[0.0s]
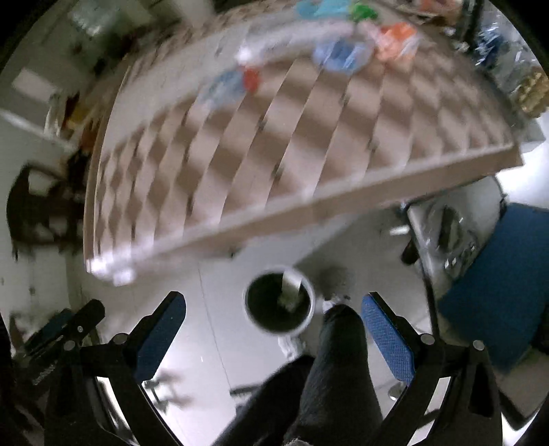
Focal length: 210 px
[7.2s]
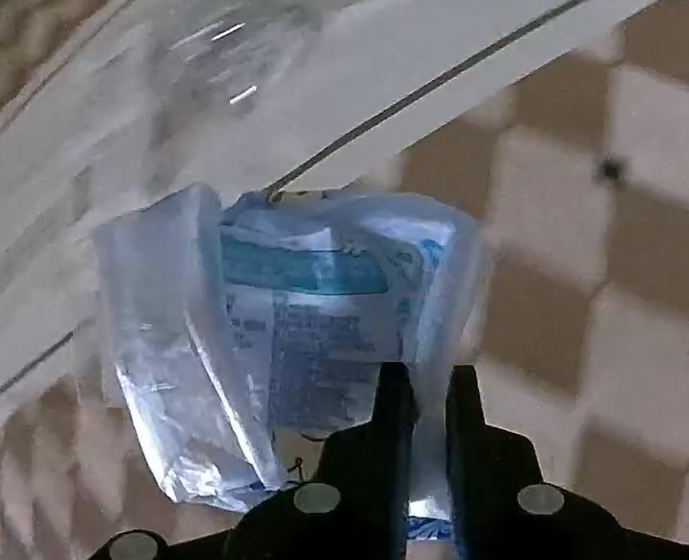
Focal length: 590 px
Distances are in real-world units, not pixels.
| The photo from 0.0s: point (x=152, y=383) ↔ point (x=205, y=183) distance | 148.2 centimetres |
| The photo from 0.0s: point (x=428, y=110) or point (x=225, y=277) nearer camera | point (x=428, y=110) |
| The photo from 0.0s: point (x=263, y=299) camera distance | 81.3 centimetres |
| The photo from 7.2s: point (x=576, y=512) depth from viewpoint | 7.7 centimetres |
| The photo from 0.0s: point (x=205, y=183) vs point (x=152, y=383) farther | point (x=152, y=383) |
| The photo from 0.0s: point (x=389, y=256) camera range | 87.1 centimetres |
